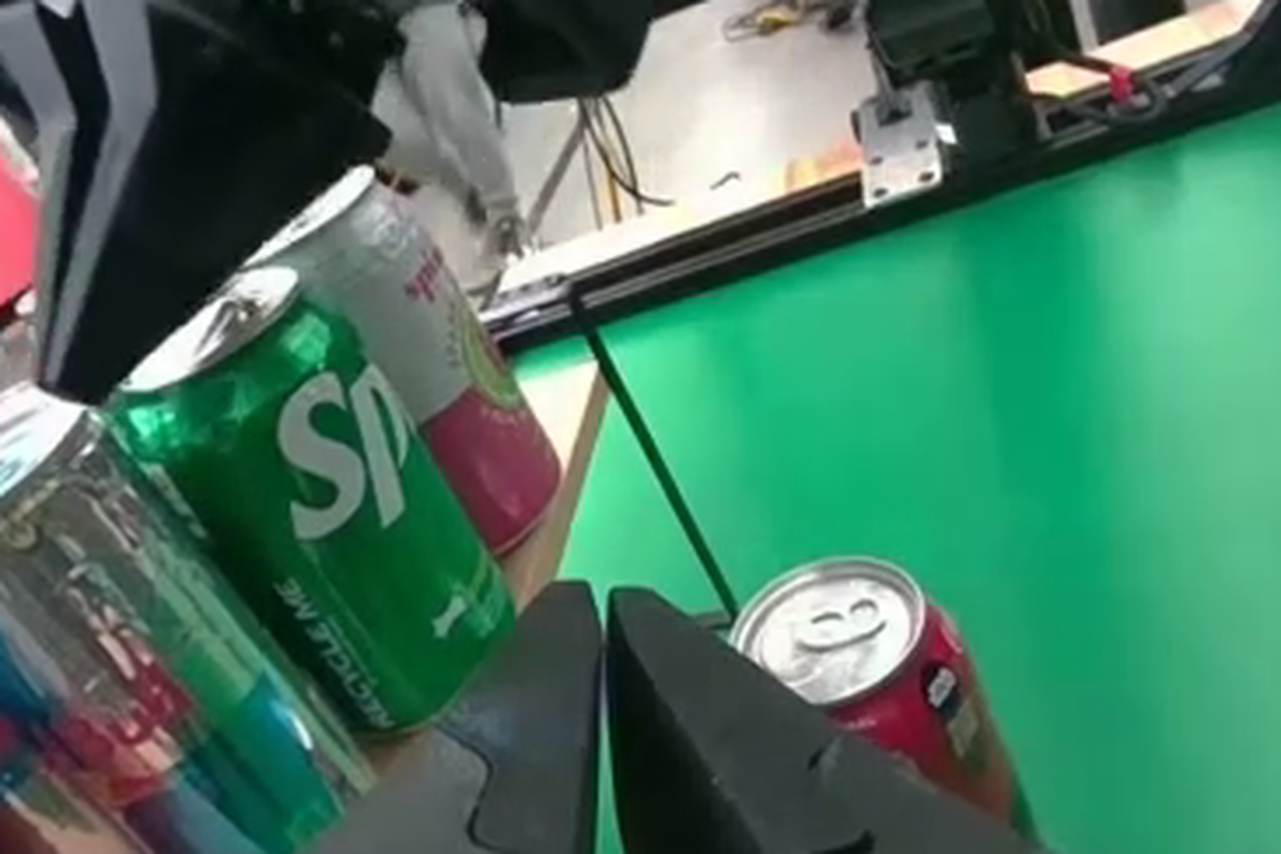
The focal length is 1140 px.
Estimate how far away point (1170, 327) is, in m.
0.528
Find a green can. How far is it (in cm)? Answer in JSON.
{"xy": [257, 418], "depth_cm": 26.2}
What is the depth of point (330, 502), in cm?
27.4
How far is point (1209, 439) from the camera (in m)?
0.463
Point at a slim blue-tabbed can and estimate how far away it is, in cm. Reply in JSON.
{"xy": [54, 579], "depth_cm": 23.1}
